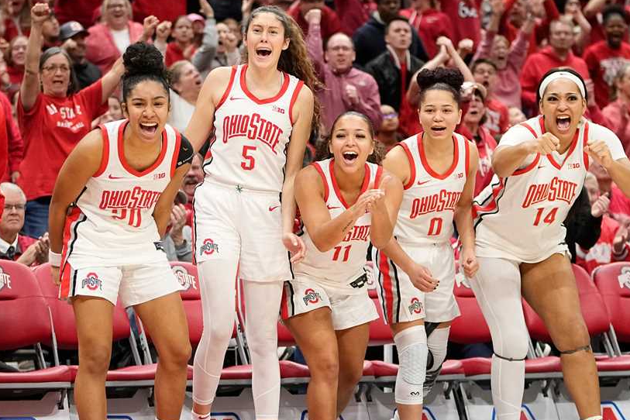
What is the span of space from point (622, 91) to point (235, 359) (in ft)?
28.0

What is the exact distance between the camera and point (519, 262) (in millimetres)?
13903

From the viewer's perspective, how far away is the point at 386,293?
13830 millimetres

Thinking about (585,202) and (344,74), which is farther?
(344,74)

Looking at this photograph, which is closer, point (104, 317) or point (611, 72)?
point (104, 317)

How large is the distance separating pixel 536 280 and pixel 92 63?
860 centimetres

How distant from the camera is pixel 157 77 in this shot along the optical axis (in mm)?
12174

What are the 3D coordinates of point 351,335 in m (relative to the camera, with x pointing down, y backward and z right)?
(0.68, -13.45, 0.20)

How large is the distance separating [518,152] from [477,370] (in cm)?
220

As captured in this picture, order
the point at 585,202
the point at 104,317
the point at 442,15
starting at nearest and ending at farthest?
the point at 104,317 → the point at 585,202 → the point at 442,15

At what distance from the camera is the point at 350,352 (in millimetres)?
13524

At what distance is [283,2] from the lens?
77.4 feet

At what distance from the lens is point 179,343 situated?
39.7 feet

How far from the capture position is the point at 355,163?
13.2 m

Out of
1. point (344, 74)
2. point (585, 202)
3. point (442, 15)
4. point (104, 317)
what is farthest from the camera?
point (442, 15)

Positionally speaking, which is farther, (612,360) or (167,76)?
(612,360)

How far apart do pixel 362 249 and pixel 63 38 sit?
7.76 metres

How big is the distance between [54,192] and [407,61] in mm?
10335

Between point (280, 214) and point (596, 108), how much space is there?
1111 cm

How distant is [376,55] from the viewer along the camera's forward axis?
75.0ft

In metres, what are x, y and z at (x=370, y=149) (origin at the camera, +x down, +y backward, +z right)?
(-0.32, -13.27, 0.30)

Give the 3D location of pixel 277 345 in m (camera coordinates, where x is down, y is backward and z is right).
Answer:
(0.77, -14.07, -0.21)

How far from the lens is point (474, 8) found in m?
26.2
